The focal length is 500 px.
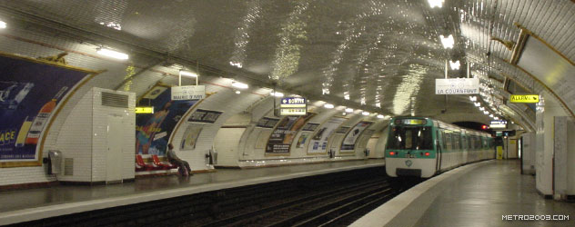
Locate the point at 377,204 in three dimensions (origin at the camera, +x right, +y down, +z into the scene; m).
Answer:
(3.05, 3.11, 16.83)

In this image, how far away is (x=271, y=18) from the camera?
8.80m

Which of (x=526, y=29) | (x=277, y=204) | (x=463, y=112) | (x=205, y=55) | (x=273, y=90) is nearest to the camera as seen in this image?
(x=526, y=29)

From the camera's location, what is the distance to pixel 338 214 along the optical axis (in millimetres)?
14219

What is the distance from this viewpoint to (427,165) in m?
16.9

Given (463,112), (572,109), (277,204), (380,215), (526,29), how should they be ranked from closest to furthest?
(380,215)
(526,29)
(572,109)
(277,204)
(463,112)

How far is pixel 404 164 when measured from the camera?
17375mm

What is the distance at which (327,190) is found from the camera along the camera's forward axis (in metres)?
19.4

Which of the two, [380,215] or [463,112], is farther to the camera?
[463,112]

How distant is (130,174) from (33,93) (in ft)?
11.7

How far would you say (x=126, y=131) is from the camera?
13.1 m

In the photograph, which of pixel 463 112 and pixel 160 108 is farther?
pixel 463 112

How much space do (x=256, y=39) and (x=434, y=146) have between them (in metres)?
9.08

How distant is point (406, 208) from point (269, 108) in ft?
43.6

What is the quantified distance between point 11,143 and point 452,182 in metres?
10.7

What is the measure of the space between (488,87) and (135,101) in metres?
12.1

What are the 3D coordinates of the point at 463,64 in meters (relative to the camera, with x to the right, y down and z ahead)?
(4.77, -1.32, 13.41)

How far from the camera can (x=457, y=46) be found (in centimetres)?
1112

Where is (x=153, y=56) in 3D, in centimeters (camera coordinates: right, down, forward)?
(-305, -129, 1127)

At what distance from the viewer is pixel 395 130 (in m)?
17.7

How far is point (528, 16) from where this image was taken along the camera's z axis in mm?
7066

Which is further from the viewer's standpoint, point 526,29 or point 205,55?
point 205,55

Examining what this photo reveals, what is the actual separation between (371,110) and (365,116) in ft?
8.20
